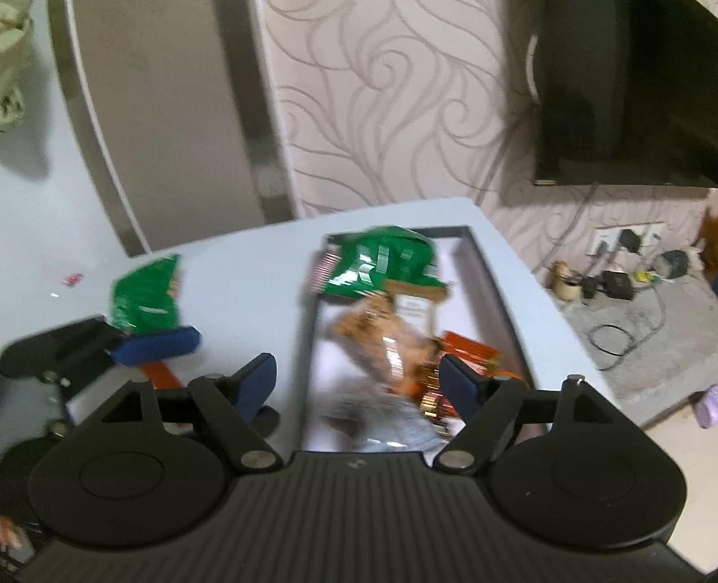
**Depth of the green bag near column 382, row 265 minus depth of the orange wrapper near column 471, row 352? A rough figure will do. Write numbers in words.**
Sixty-three millimetres

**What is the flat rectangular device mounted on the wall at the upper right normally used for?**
It is normally used for watching programmes or videos.

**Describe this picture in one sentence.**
A dark gripper is held over a pale table with a tray of assorted packaged items, in a room with swirl-patterned wallpaper and a wall-mounted screen.

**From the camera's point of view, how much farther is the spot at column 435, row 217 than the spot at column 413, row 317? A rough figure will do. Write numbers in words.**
One hundred ninety millimetres

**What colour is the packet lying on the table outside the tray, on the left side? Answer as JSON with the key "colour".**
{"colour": "green"}

